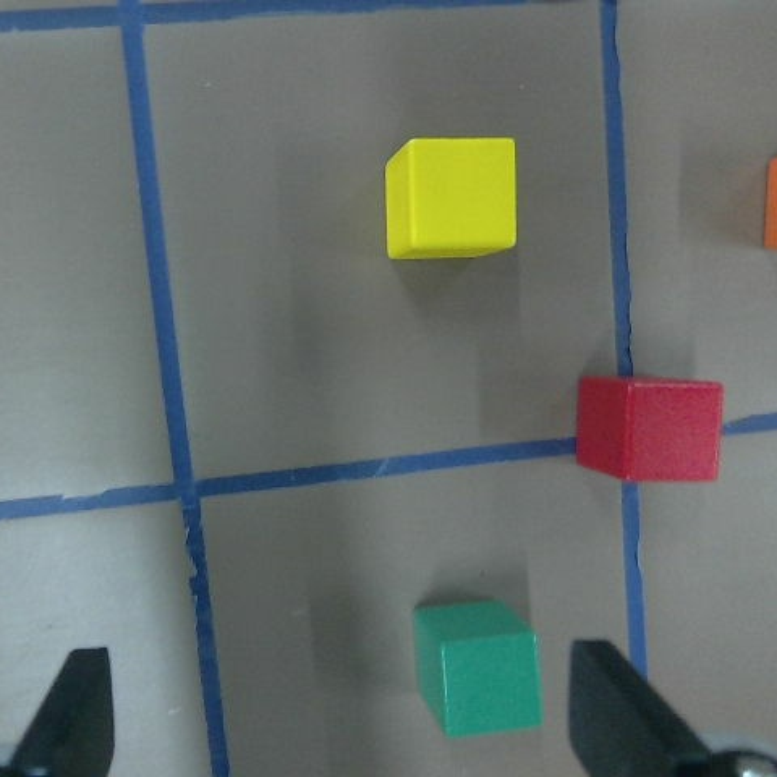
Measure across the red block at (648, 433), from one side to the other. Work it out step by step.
True span ≈ 4.9 cm
Opposite edges: (647, 479), (651, 379)
Apparent span = √((651 - 647)² + (479 - 379)²) = 100 px
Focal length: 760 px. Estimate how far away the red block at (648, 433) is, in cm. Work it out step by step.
Depth = focal length × true span / apparent span = 760 × 4.9 / 100 = 37.2 cm
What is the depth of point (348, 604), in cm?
40.6
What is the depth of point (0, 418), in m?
0.38
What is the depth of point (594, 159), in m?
0.39
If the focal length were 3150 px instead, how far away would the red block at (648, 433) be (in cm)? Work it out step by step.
Depth = focal length × true span / apparent span = 3150 × 4.9 / 100 = 154.4 cm
